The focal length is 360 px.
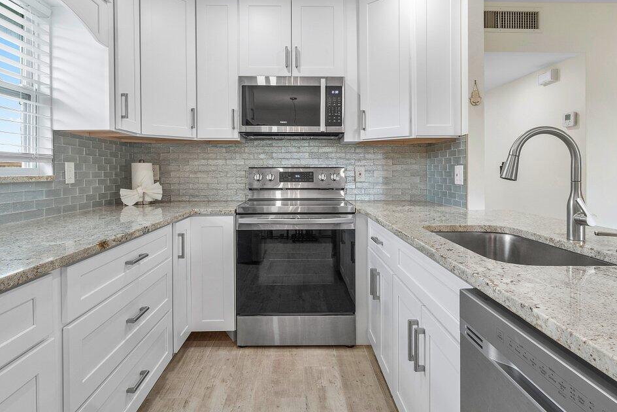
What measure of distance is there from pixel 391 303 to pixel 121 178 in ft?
6.87

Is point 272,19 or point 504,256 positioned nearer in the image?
point 504,256

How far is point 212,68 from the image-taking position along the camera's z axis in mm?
2447

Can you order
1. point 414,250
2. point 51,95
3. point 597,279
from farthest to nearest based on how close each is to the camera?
point 51,95 → point 414,250 → point 597,279

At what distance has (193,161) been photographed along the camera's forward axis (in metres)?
2.81

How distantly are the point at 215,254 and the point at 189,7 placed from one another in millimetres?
1695

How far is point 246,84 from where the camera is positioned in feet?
8.06

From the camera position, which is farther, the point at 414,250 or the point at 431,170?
the point at 431,170

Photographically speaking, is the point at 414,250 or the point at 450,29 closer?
the point at 414,250

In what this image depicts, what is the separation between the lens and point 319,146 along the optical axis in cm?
279

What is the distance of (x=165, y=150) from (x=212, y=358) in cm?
157

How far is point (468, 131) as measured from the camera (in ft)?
7.04

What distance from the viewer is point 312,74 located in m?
2.45

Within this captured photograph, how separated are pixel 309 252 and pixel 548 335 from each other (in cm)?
173

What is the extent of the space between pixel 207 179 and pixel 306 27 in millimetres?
1366

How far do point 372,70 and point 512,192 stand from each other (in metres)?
2.80

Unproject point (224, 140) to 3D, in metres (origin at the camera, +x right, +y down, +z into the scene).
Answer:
(-0.62, -0.49, 2.60)

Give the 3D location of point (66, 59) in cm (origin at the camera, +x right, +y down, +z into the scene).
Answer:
(-126, -77, 183)

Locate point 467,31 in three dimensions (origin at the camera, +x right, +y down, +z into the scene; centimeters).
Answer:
(98, -108, 210)

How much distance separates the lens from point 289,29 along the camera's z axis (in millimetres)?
2417

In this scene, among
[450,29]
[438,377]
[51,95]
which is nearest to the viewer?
[438,377]

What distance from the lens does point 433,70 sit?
86.4 inches

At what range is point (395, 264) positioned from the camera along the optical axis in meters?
1.66
